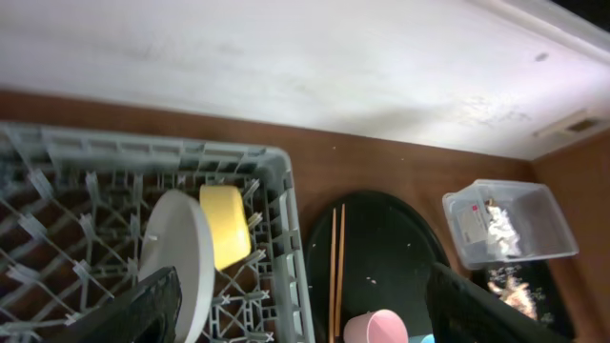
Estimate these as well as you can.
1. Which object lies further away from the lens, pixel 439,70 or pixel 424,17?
Pixel 439,70.
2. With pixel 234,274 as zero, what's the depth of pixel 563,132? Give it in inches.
Roughly 15.8 inches.
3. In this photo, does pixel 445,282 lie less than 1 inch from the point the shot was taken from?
No.
